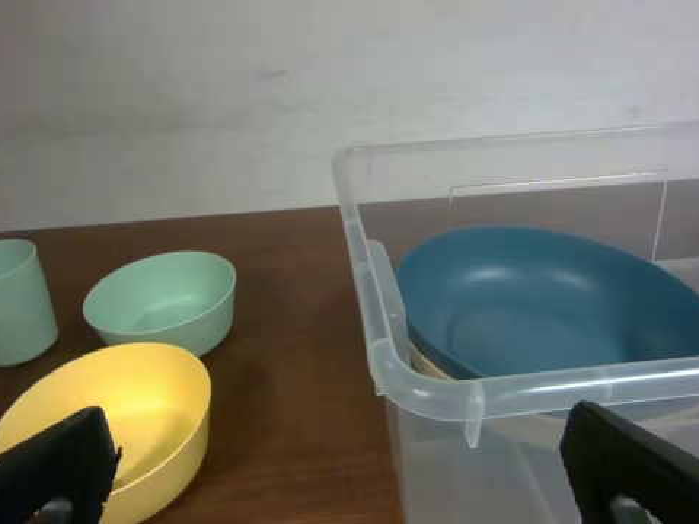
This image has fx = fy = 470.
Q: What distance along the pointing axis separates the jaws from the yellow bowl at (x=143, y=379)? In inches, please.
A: 7.1
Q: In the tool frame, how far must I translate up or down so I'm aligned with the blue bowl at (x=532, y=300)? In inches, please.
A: 4.8 down
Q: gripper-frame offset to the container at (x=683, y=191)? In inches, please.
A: 11.7 right, then 2.0 down, then 12.8 forward
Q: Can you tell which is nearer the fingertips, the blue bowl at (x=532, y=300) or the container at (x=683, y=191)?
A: blue bowl
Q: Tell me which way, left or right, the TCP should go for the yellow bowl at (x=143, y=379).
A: left
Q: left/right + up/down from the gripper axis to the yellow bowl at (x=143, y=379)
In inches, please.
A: 5.3 left, then 5.4 down
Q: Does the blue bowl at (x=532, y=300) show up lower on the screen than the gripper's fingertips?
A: no
